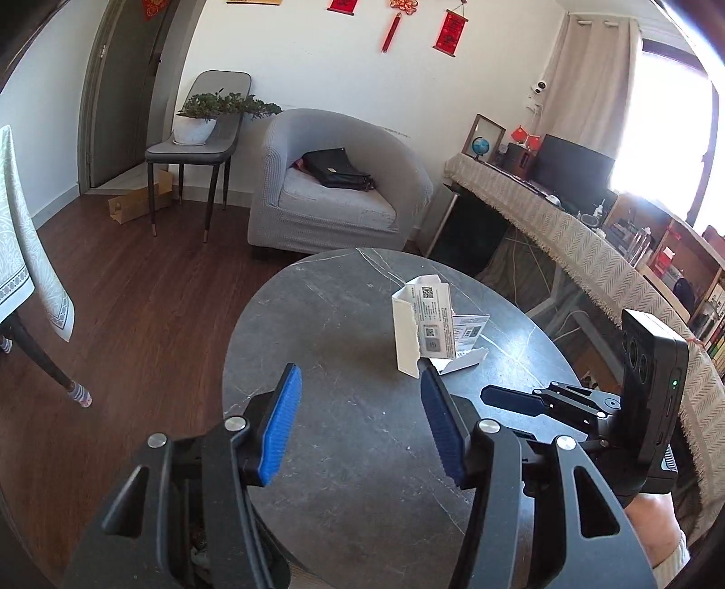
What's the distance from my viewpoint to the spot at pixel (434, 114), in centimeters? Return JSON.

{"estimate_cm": 133.1}

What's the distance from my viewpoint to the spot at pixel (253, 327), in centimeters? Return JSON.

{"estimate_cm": 24.0}

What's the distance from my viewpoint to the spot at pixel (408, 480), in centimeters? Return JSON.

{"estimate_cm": 17.3}

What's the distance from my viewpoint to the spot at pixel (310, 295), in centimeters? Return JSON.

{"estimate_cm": 29.9}

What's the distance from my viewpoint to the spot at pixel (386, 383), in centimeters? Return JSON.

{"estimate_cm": 24.0}

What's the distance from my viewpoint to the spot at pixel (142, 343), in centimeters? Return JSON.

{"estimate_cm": 67.2}

